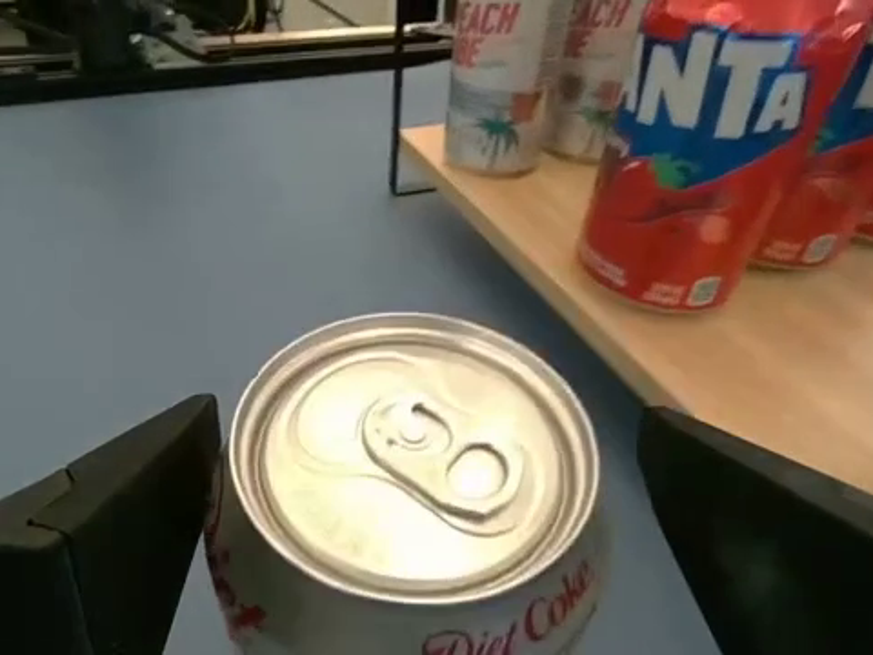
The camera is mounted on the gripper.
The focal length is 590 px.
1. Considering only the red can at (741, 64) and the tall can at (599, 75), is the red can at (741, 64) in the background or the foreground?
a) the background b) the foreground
b)
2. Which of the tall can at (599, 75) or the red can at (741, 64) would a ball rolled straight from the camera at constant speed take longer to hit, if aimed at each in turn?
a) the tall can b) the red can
a)
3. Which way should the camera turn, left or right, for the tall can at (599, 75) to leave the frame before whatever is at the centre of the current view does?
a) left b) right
a)
